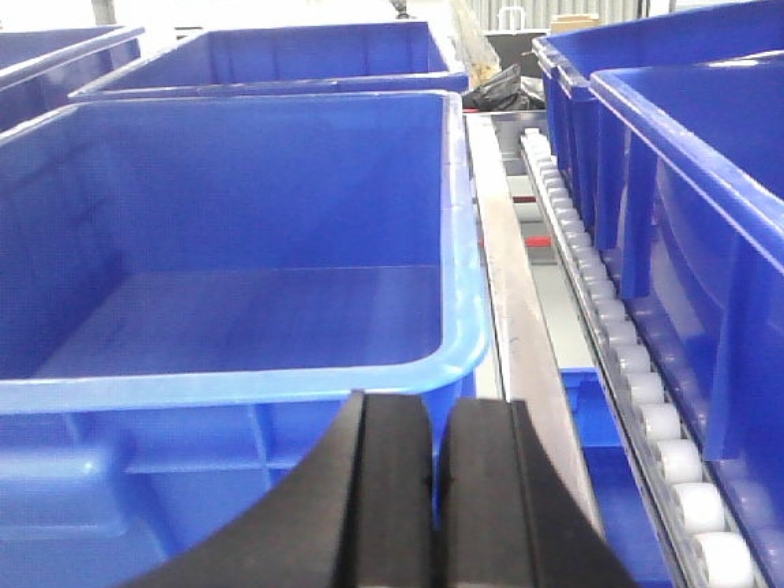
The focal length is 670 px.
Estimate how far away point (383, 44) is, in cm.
103.4
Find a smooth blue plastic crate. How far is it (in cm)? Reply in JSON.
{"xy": [396, 56], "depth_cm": 104.3}
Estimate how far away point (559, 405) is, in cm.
40.9
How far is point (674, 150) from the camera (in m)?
0.382
